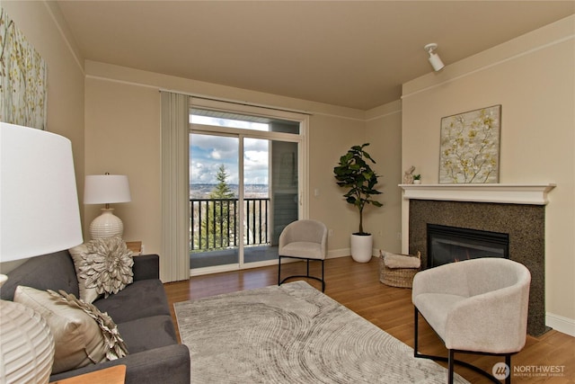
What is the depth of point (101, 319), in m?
1.068
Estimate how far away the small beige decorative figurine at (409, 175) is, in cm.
350.6
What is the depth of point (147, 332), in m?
1.433
